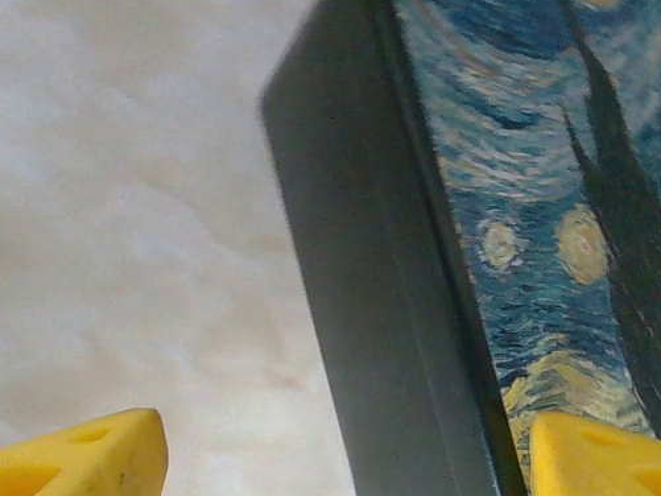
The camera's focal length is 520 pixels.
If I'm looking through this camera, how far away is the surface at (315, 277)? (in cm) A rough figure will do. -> It's 16 cm away.
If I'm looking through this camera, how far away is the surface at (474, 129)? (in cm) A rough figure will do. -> It's 10 cm away.
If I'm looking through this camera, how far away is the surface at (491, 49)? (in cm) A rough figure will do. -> It's 10 cm away.
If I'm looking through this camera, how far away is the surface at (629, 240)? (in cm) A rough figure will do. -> It's 11 cm away.
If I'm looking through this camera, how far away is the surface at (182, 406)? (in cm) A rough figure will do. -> It's 15 cm away.
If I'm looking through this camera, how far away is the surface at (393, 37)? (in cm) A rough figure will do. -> It's 10 cm away.
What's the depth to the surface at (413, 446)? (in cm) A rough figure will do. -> About 12 cm.
